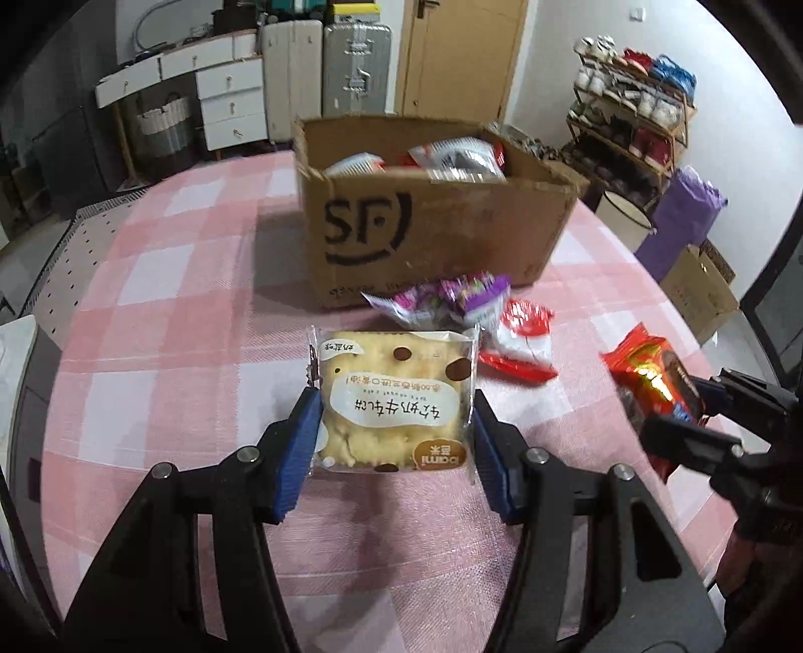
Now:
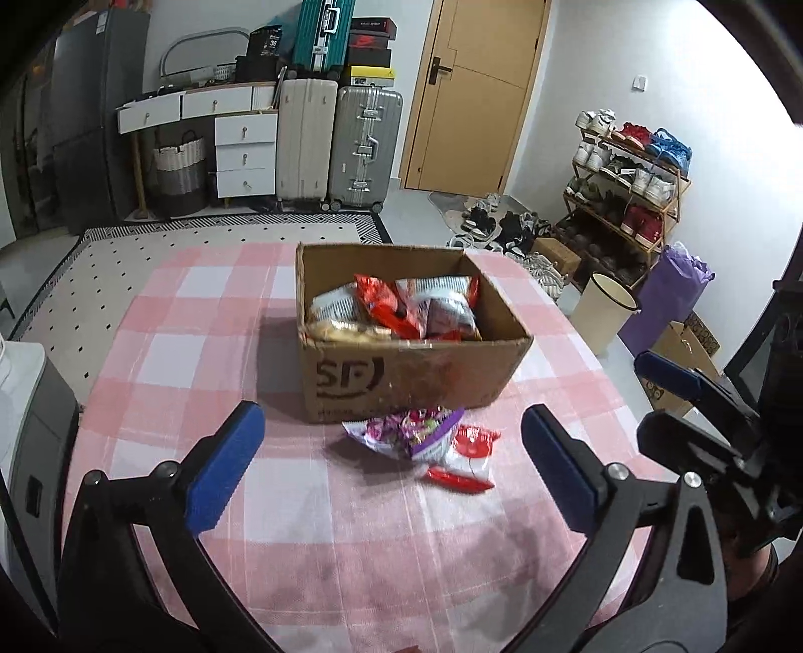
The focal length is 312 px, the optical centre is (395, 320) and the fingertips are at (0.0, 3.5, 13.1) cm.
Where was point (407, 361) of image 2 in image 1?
[440, 203]
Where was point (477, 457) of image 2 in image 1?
[535, 336]
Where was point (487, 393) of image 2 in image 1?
[532, 263]
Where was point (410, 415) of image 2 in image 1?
[448, 281]
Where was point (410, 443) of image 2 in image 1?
[457, 304]
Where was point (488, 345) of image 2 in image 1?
[532, 187]
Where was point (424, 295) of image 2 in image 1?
[446, 150]
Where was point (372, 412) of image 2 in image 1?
[399, 287]
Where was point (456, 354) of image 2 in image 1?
[497, 197]
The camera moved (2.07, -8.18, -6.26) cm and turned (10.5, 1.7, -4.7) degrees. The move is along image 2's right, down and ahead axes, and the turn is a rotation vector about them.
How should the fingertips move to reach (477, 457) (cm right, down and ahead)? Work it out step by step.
Same point in image 1: (535, 336)
Lens distortion: too large to triangulate
Estimated depth ≈ 30.5 cm
Right of the camera ≈ 8.9 cm
Down from the camera ≈ 14.9 cm
Offset = (right, down, depth) - fingertips = (8.9, 14.9, 30.5) - (0.0, 3.5, 13.1) = (8.9, 11.4, 17.4) cm
Would closing now pinch that exact spot? no
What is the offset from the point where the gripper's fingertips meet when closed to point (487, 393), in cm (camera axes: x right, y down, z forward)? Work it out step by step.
Same point in image 1: (532, 263)
Lens distortion: too large to triangulate
Estimated depth ≈ 36.4 cm
Right of the camera ≈ 11.3 cm
Down from the camera ≈ 8.9 cm
Offset = (right, down, depth) - fingertips = (11.3, 8.9, 36.4) - (0.0, 3.5, 13.1) = (11.3, 5.4, 23.3) cm
Would closing now pinch that exact spot? no
